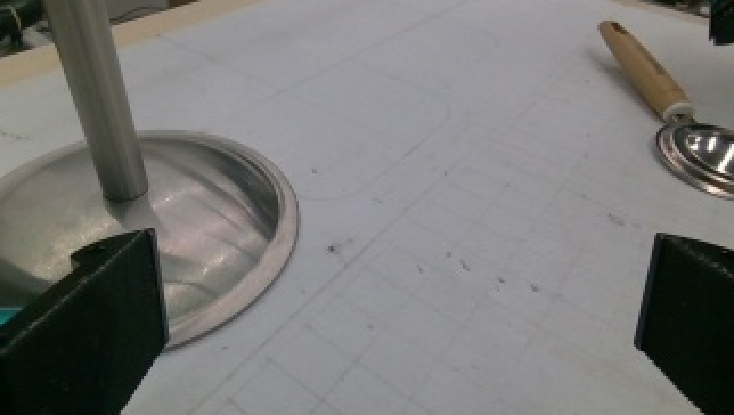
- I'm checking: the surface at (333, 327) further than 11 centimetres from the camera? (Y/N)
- Y.
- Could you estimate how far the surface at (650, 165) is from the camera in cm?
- Looks like 29.9 centimetres.
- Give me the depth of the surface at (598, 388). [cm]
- Around 18.0 centimetres.
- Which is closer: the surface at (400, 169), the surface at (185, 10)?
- Should be the surface at (400, 169).
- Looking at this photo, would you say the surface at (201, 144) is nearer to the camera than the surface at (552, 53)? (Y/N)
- Y.
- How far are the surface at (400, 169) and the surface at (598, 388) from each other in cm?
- Around 14.3 centimetres.
